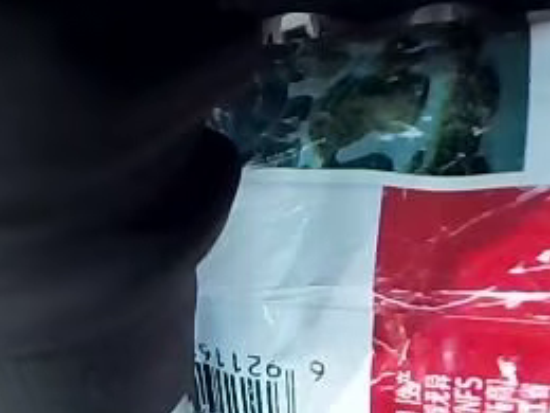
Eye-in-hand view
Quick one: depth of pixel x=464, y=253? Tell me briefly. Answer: The z-distance from the camera to pixel x=464, y=253 is 62 mm.
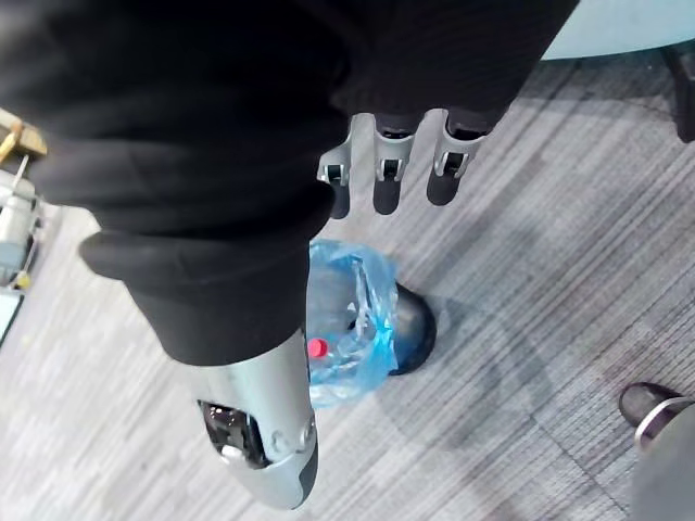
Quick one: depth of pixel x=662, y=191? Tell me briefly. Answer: The z-distance from the camera to pixel x=662, y=191 is 470 mm.
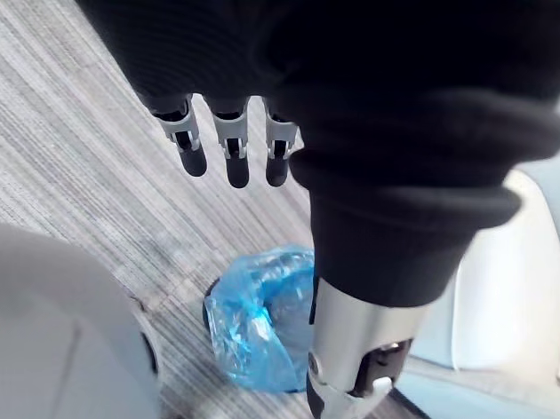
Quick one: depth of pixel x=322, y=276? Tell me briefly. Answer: The z-distance from the camera to pixel x=322, y=276 is 78 mm.
